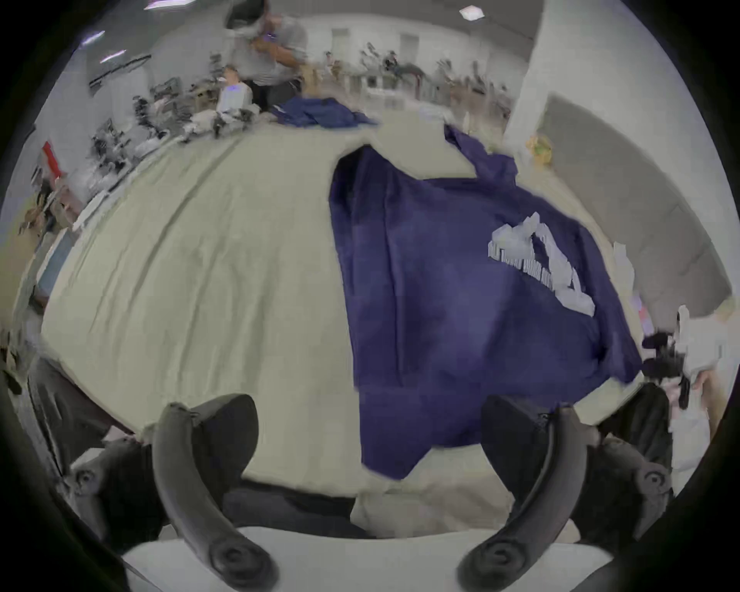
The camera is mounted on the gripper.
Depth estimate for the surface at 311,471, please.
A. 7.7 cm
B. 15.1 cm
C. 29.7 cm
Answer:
B
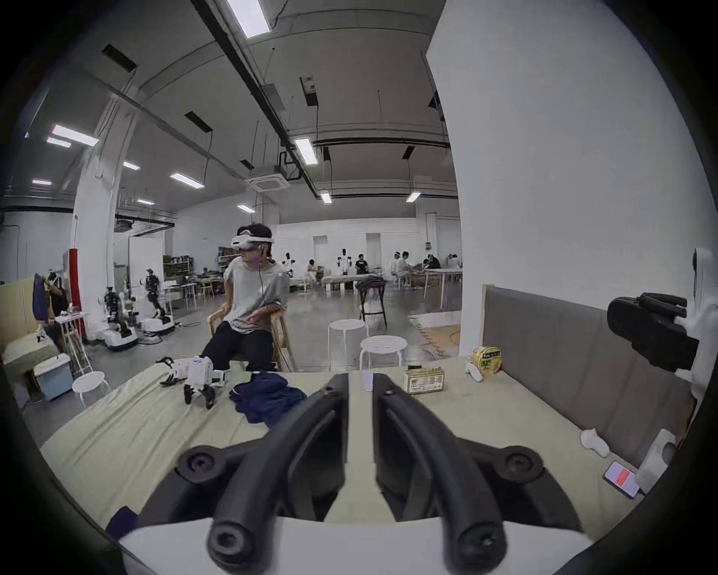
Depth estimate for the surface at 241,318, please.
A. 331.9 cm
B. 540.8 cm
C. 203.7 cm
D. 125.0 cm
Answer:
D
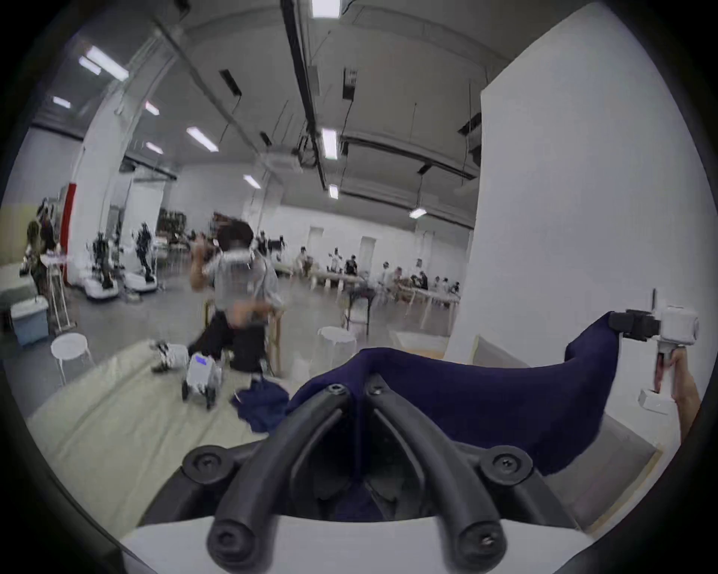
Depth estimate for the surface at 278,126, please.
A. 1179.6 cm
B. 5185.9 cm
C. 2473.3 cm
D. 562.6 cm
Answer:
D
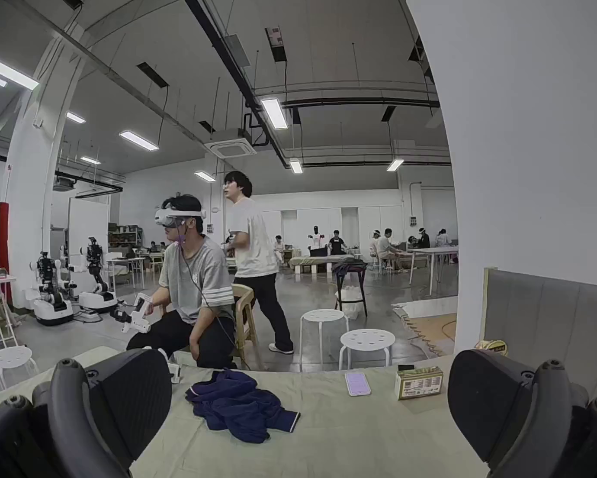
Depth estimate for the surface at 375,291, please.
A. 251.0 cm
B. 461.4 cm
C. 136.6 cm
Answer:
B
